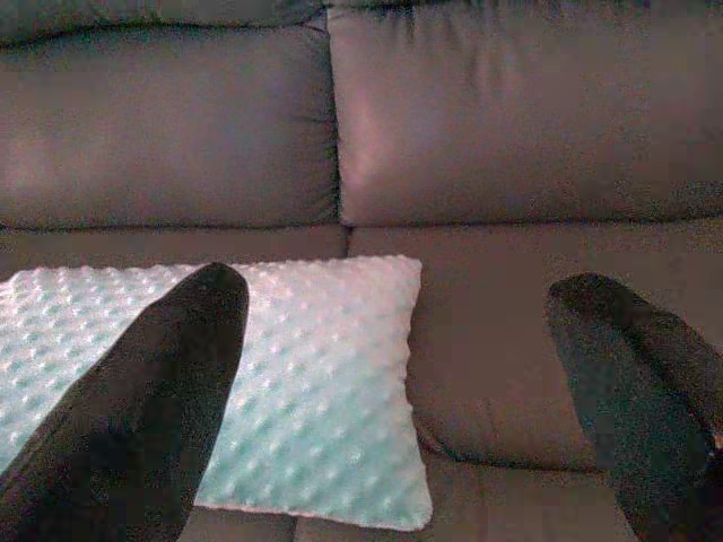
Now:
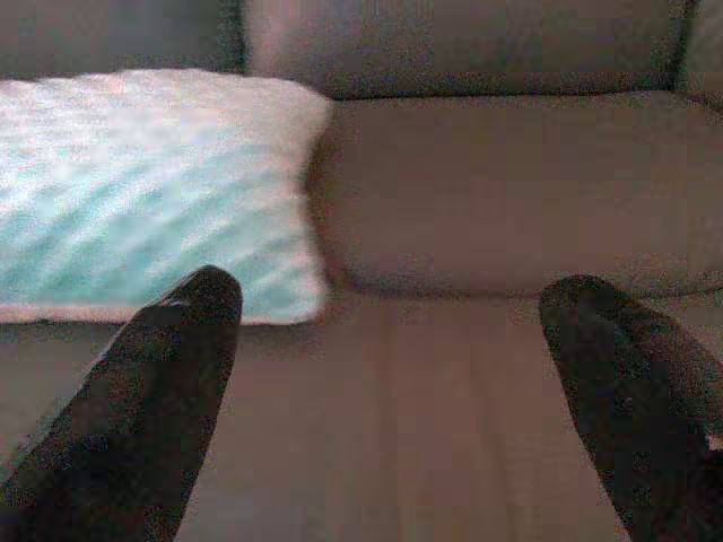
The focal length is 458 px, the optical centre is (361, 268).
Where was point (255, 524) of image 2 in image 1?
out of view
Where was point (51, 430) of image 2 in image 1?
on the gripper
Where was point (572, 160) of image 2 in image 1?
hidden
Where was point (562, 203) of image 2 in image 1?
hidden
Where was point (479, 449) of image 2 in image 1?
out of view
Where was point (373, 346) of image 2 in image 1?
out of view
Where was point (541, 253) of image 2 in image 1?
hidden
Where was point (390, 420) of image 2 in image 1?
out of view
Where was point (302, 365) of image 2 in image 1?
out of view
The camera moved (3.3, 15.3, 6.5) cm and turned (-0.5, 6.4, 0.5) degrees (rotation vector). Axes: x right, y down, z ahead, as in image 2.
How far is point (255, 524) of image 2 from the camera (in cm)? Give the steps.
In image 1: out of view, so can't triangulate
Estimated depth ≈ 21.1 cm
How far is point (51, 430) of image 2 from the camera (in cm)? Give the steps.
In image 1: it moves with the camera, so can't triangulate
Estimated depth ≈ 5.5 cm
